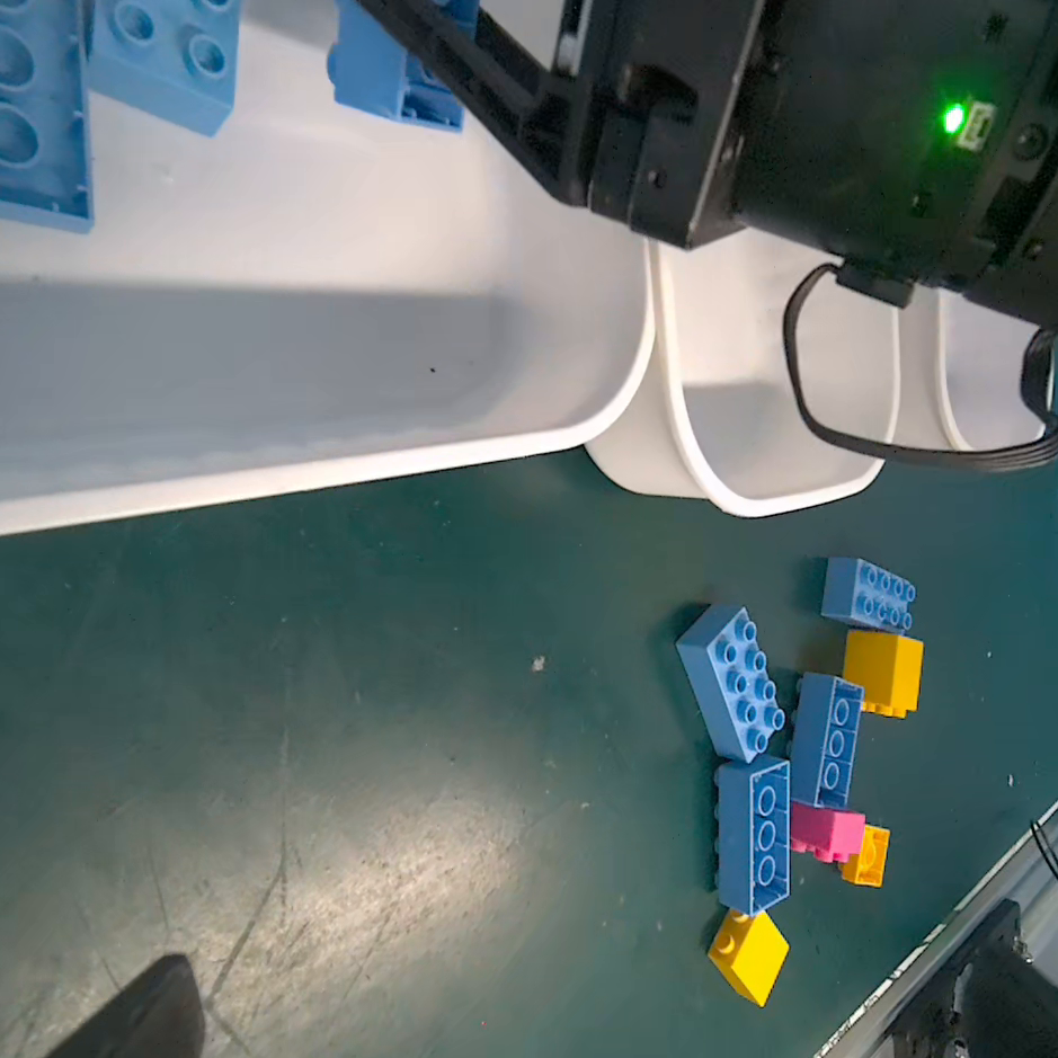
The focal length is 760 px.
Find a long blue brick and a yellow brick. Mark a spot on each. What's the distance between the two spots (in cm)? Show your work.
Long blue brick: at (748, 784), depth ≈ 34.9 cm
Yellow brick: at (748, 949), depth ≈ 36.7 cm
Offset across the image ≈ 7.9 cm
Depth offset = 36.7 - 34.9 = 1.8 cm
Distance = sqrt(offset across the image^2 + depth offset^2) = sqrt(7.9^2 + 1.8^2) = 8.1 cm
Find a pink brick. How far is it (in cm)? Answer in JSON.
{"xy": [824, 832], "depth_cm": 39.1}
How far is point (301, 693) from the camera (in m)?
0.23
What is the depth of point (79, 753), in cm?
19.6
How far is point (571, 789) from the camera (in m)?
0.31
